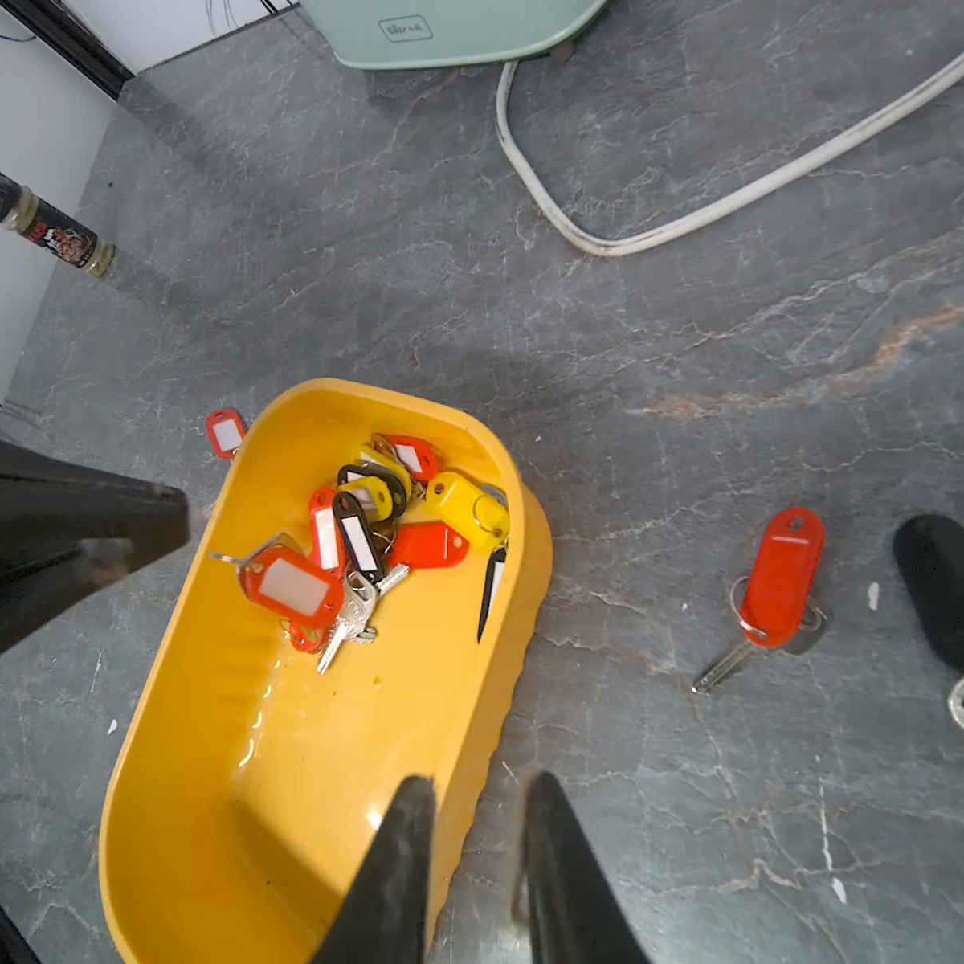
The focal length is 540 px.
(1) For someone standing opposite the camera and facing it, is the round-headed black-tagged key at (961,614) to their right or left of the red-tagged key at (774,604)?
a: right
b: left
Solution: b
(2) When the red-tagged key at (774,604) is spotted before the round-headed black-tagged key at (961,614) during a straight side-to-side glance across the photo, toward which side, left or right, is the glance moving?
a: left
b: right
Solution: b
